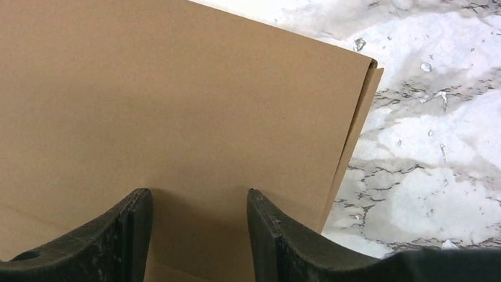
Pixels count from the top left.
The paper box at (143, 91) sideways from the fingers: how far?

left by 28mm

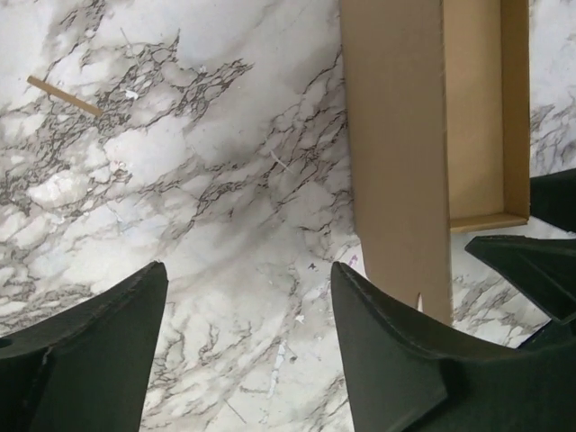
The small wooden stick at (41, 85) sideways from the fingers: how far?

left by 143mm

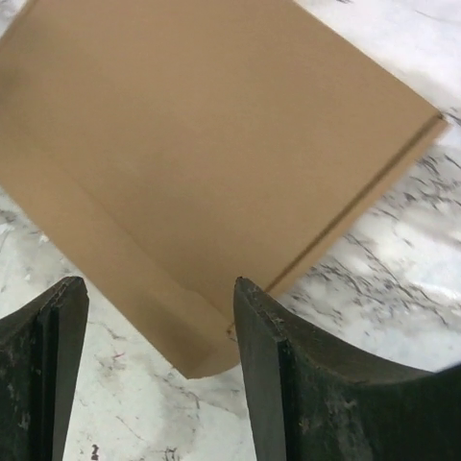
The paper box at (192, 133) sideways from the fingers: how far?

right by 14mm

